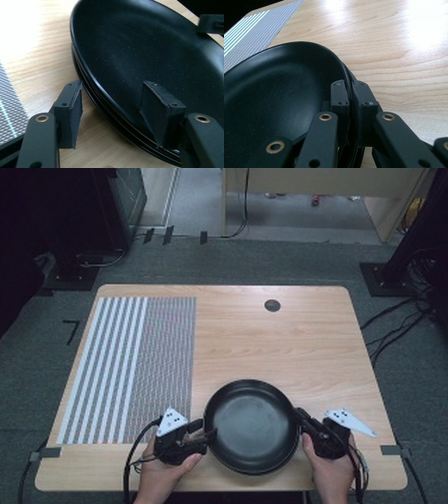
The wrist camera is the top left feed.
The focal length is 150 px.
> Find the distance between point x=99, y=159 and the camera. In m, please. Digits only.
0.118
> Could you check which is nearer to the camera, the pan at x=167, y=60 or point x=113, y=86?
point x=113, y=86
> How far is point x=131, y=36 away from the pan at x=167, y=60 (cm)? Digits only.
5.6
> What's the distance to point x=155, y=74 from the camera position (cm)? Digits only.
18.3
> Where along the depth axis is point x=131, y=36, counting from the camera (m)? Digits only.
0.196
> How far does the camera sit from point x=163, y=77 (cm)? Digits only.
18.4
